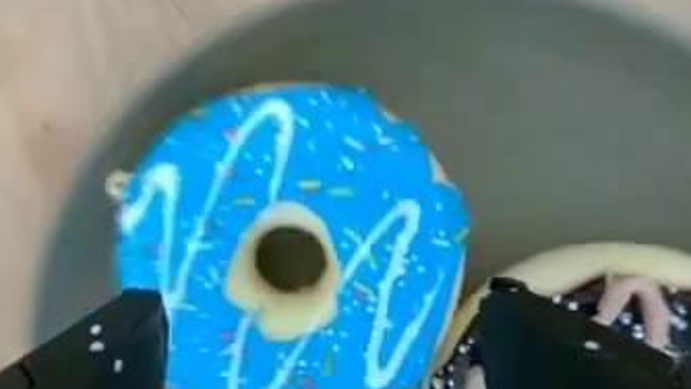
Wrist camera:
Are you pointing at the grey plate at pixel <627, 125> closely enough that the miss is under 4.2 centimeters? (yes/no) -> No.
How deep is the grey plate at pixel <627, 125> relative to the fingertips, in the gripper's pointing direction? -> 6.1 centimeters.
Say how far the tool tip is from the brown sprinkled donut at pixel <673, 323>. -> 9.0 centimeters.
What lateral offset do the fingertips have to make up to be aligned with the blue donut at pixel <288, 253>? -> 0.3 centimeters to the left.
So how far away from us is the blue donut at pixel <288, 253> in this picture? -> 16.1 centimeters.
